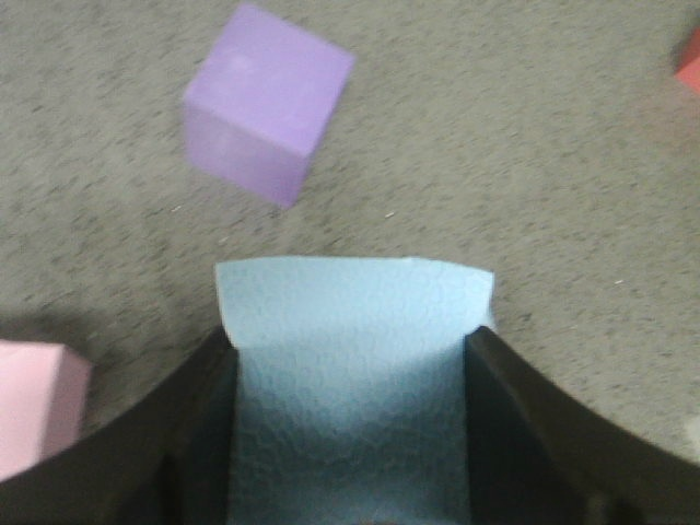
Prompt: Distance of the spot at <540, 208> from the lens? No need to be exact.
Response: Roughly 0.33 metres.

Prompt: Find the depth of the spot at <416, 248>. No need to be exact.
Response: Looks like 0.30 metres.

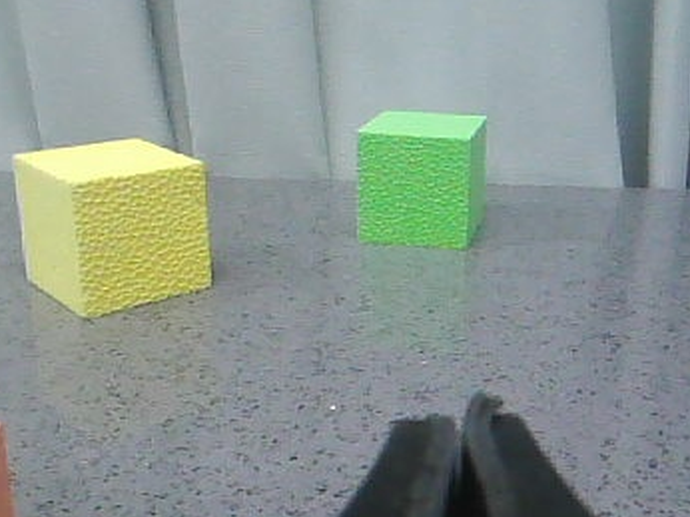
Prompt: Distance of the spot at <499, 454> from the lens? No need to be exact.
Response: Roughly 0.11 metres.

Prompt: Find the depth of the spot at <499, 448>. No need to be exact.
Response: Looks like 0.11 metres.

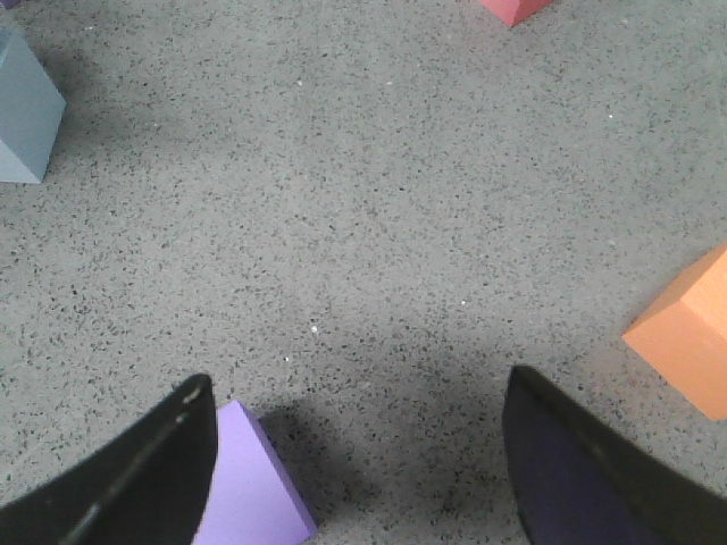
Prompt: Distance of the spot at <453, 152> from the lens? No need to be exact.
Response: Roughly 0.35 metres.

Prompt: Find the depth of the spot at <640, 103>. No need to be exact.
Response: Looks like 0.37 metres.

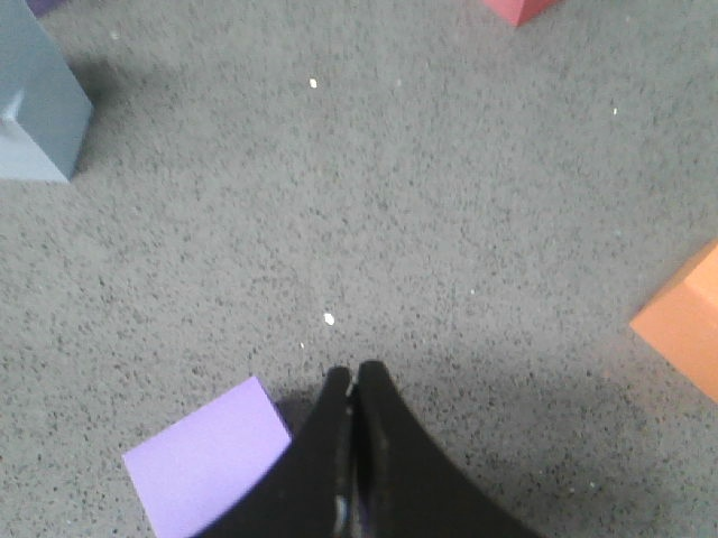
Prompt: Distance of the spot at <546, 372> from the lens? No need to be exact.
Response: Roughly 0.30 metres.

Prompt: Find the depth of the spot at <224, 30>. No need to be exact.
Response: Looks like 0.41 metres.

